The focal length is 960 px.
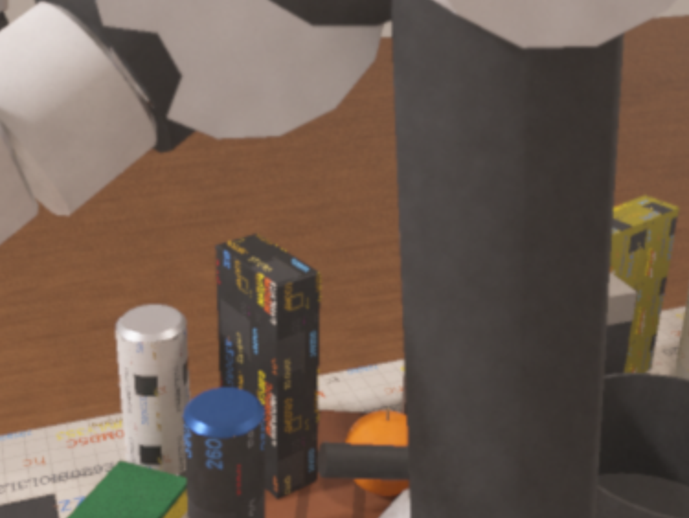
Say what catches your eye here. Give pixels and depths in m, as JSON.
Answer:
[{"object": "can", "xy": [155, 386], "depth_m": 0.728}, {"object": "box", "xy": [272, 351], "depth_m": 0.699}]

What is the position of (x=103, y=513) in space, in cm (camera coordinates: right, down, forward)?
(-17.3, 18.2, 69.5)

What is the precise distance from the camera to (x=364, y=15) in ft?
1.143

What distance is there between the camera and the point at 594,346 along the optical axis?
1.238 feet

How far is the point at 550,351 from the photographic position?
36.4cm

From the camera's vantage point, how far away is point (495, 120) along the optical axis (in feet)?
1.056

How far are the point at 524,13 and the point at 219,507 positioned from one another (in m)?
0.442

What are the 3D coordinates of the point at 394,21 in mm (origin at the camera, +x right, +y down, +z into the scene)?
(18, -84, 336)

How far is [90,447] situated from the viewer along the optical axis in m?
0.806

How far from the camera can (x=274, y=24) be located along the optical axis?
0.351 metres

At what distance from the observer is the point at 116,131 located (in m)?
0.351

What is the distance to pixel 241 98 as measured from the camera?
0.361 meters
